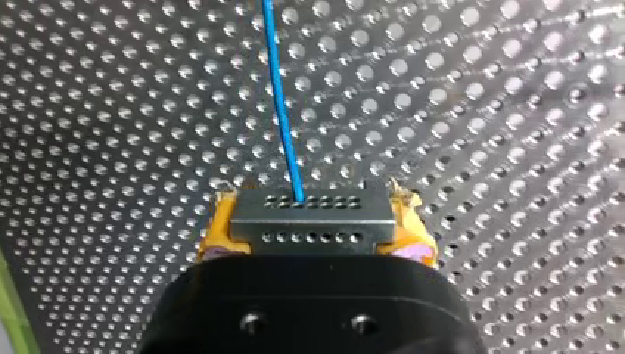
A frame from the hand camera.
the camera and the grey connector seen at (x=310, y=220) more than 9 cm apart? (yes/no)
Yes
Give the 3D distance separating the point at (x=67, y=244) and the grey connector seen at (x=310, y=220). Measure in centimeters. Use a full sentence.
The point at (x=67, y=244) and the grey connector seen at (x=310, y=220) sit about 36.3 cm from each other.
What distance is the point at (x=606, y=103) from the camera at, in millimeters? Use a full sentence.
From where the picture was taken, the point at (x=606, y=103) is about 232 mm away.
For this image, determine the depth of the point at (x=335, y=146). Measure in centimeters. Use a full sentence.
Along the camera's viewing axis, the point at (x=335, y=146) is 28.6 cm out.
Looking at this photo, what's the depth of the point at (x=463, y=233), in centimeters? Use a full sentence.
The distance from the camera to the point at (x=463, y=233) is 28.1 cm.
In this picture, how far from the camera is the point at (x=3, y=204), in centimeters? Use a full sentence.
The distance between the lens and the point at (x=3, y=204) is 40.7 cm.
